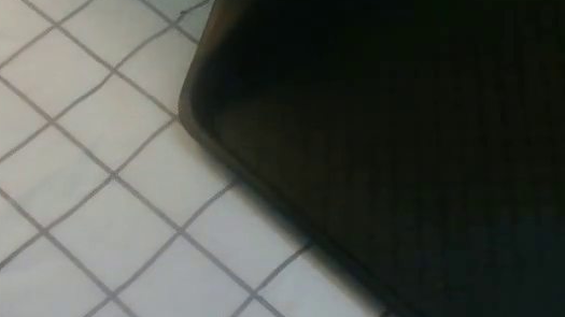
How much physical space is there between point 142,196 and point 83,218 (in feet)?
0.092

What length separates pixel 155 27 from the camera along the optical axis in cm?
52.0

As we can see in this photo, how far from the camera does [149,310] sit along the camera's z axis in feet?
1.422

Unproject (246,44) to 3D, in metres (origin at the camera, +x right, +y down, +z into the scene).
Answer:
(-0.017, -0.056, 0.484)

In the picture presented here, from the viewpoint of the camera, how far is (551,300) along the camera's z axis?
0.403 meters

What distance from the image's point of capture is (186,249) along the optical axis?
44.7 cm

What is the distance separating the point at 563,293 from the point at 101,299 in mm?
199

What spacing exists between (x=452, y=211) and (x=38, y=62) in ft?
0.752

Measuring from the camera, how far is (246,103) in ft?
1.578

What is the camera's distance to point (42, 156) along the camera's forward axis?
1.594ft

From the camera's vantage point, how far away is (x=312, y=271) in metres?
0.431

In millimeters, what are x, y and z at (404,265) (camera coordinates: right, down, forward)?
(53, 47, 421)

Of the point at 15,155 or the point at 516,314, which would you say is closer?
the point at 516,314

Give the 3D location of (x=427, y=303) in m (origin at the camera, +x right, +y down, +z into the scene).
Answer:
(0.061, 0.061, 0.410)

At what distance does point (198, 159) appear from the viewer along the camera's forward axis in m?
0.472

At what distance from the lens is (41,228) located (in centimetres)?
46.5

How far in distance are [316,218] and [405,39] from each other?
0.111 meters

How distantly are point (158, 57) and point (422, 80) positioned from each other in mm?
136

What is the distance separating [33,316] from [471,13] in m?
0.253

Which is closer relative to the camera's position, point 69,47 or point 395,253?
point 395,253
